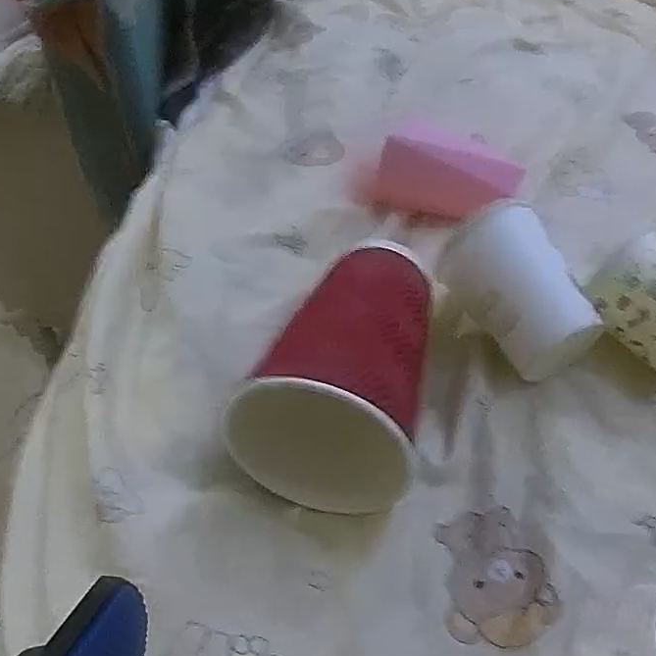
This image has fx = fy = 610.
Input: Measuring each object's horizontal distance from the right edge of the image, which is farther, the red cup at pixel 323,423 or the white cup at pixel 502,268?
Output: the red cup
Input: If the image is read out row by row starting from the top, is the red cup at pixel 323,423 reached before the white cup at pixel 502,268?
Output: no
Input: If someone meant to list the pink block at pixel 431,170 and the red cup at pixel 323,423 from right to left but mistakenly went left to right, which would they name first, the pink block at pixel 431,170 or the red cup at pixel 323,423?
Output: the red cup
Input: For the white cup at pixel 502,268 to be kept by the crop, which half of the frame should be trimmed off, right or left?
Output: left
